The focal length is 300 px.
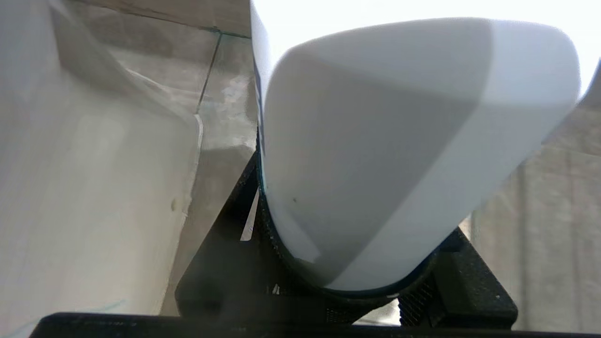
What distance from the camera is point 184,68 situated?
43.8 cm

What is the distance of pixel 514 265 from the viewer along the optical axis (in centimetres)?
35.8

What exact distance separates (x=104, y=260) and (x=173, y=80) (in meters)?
0.275

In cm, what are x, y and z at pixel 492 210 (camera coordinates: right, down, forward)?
(23.5, 5.1, 37.2)

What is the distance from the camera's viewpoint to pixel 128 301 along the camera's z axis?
29.1 centimetres

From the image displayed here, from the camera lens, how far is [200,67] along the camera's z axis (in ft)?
1.445

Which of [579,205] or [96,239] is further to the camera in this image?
[579,205]

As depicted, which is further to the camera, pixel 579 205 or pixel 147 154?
pixel 579 205

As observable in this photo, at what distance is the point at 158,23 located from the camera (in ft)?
1.480

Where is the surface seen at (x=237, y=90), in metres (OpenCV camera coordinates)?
(-0.094, -0.113, 0.438)

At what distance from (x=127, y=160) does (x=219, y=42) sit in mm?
268

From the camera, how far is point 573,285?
0.363 meters

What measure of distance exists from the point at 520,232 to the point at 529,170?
87 millimetres

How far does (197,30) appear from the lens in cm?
45.6

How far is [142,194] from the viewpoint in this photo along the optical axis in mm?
293

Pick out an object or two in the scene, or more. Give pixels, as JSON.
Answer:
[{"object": "white bottle", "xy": [376, 154]}]

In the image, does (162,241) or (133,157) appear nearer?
(133,157)

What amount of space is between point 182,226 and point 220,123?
0.147 meters
